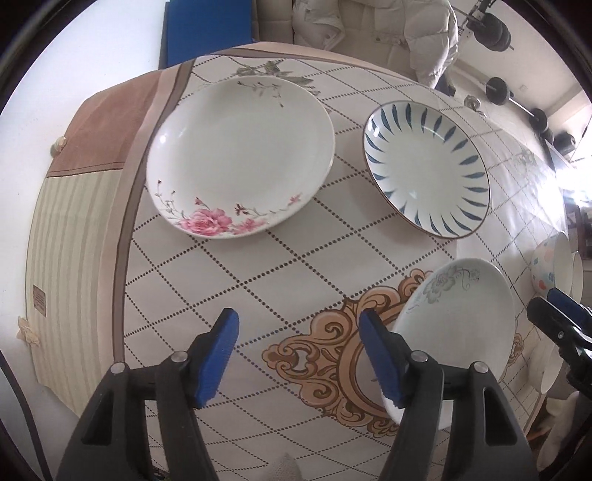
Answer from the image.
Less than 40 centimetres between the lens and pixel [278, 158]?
yes

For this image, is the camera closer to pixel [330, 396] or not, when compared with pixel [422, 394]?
no

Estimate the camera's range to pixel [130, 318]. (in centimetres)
21.4 centimetres

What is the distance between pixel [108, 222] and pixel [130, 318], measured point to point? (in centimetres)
13.3 centimetres

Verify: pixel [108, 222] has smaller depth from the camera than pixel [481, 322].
no

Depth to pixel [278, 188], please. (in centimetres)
23.2 centimetres

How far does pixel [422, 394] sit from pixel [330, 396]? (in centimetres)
18.8 centimetres

